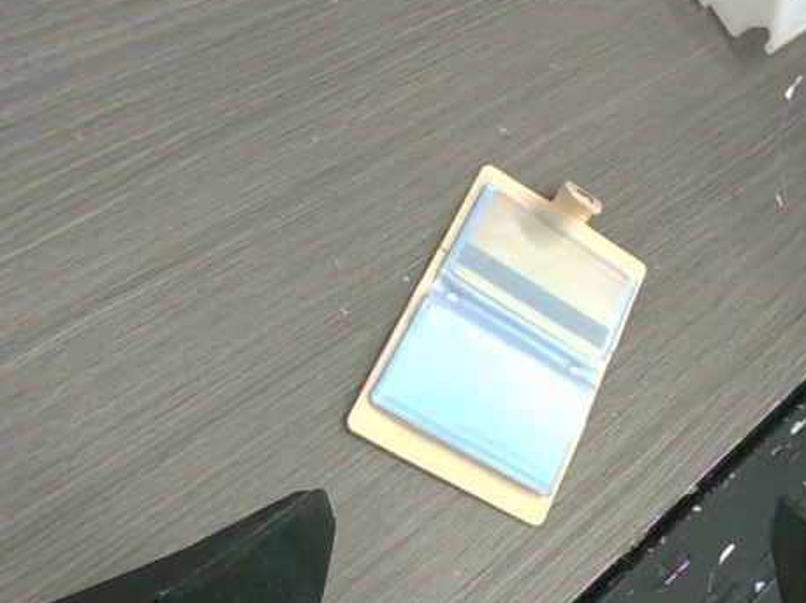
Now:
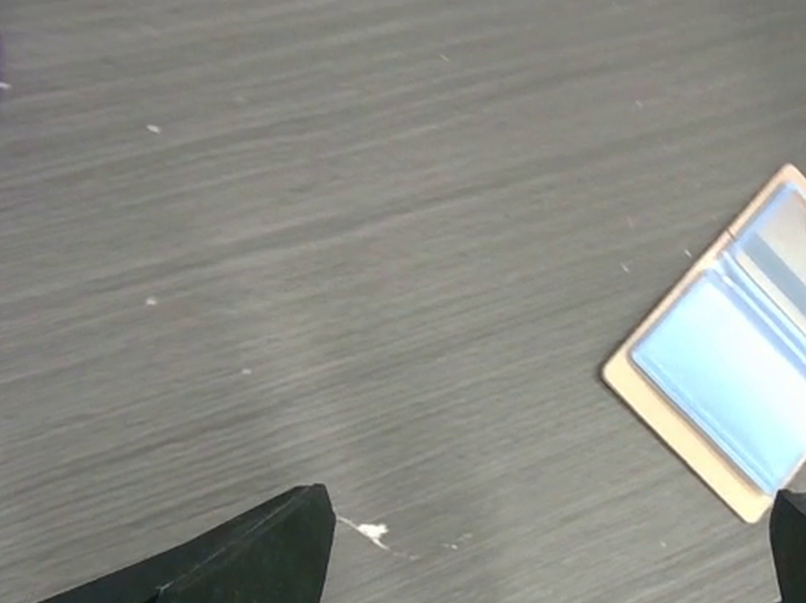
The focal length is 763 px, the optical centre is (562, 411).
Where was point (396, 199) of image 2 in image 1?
[66, 305]
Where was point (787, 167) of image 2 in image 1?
[485, 169]
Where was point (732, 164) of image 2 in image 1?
[430, 178]
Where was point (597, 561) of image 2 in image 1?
out of view
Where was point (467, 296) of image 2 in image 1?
[178, 386]
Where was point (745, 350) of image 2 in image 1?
[488, 361]
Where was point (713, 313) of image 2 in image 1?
[446, 333]
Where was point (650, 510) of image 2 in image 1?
[435, 544]
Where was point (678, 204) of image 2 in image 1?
[384, 232]
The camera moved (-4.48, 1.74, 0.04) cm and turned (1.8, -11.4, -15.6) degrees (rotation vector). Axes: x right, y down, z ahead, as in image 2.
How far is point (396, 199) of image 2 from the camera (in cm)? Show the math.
Same point in image 1: (66, 305)
Lens distortion: small
Corrected for the turn = (66, 305) rotated by (-1.8, 11.4, 15.6) degrees = (297, 241)
Disparity in x = 297 - 396 = -99 px
Pixels from centre = 297 - 562 = -265 px
Depth = (focal length × move right - pixels from centre × move ahead) / disparity = (763 × (-4.48) - (-265) × 0.04) / (-99) = (-3418.24 - (-10.6)) / (-99) = -3407.64 / (-99) = 34.4 cm
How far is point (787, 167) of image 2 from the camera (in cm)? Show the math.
Same point in image 1: (485, 169)
Lens distortion: small
Corrected for the turn = (485, 169) rotated by (-1.8, 11.4, 15.6) degrees = (700, 202)
Disparity in x = 700 - 787 = -87 px
Pixels from centre = 700 - 562 = 138 px
Depth = (focal length × move right - pixels from centre × move ahead) / disparity = (763 × (-4.48) - 138 × 0.04) / (-87) = (-3418.24 - 5.52) / (-87) = -3423.76 / (-87) = 39.4 cm
